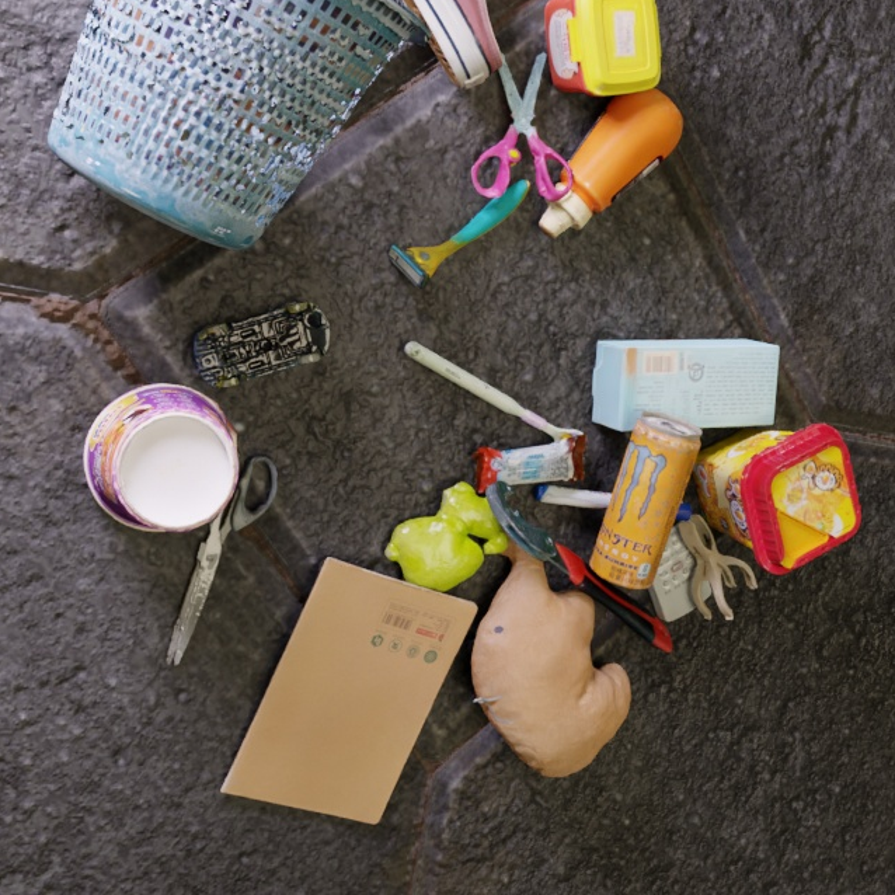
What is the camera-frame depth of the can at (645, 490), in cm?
110.0
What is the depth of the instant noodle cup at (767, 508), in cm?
116.9
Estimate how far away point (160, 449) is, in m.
0.86
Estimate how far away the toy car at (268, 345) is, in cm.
97.4
